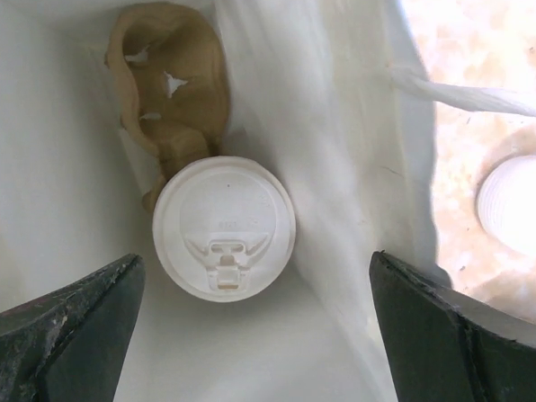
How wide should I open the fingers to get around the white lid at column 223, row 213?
9 cm

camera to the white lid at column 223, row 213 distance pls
23 cm

